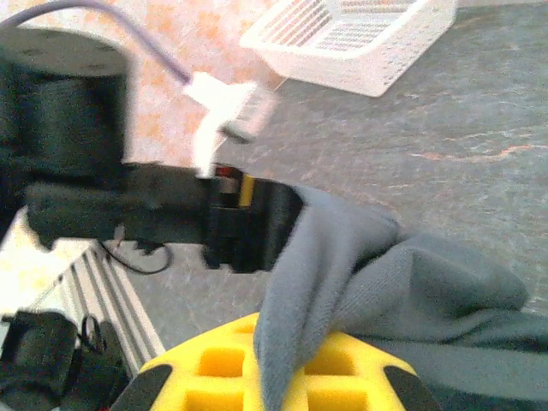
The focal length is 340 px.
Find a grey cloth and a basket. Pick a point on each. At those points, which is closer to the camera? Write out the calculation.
Grey cloth: at (362, 277), depth ~ 9.3 cm
Basket: at (366, 49), depth ~ 41.8 cm
Depths: 9.3 < 41.8
Answer: grey cloth
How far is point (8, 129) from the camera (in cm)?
16.4
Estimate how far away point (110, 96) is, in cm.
16.1
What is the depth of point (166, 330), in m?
0.436
